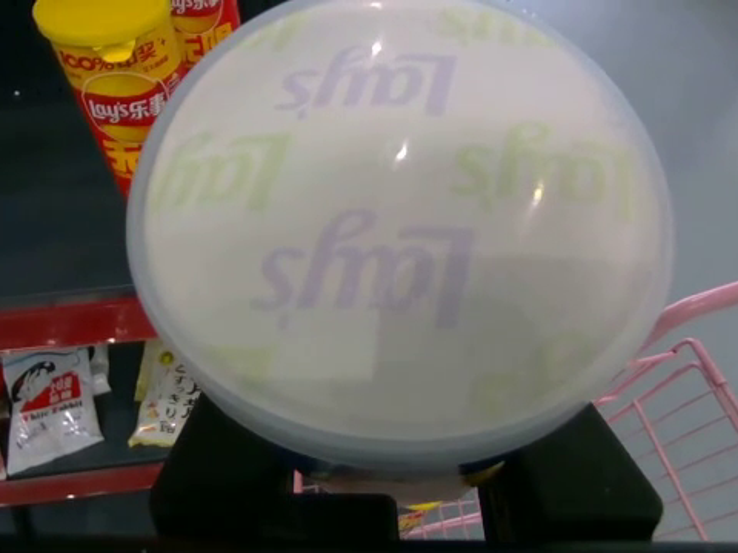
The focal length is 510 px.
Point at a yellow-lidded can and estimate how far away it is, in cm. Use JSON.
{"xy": [111, 36], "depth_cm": 24.3}
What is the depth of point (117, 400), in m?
0.796
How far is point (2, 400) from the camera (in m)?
0.772
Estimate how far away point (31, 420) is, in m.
0.754
